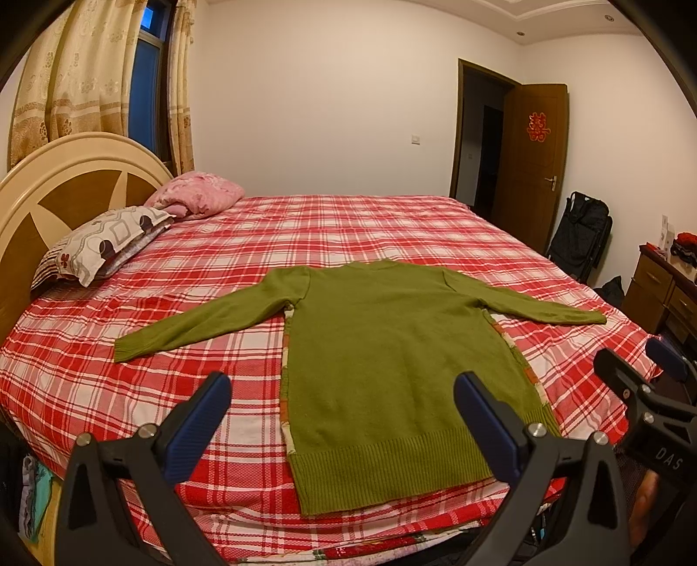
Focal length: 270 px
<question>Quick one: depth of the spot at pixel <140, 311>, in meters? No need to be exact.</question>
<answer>~0.46 m.</answer>
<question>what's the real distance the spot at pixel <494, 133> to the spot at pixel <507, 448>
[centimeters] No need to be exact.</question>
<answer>~474 cm.</answer>
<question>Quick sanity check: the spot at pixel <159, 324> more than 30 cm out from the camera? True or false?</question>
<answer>True.</answer>
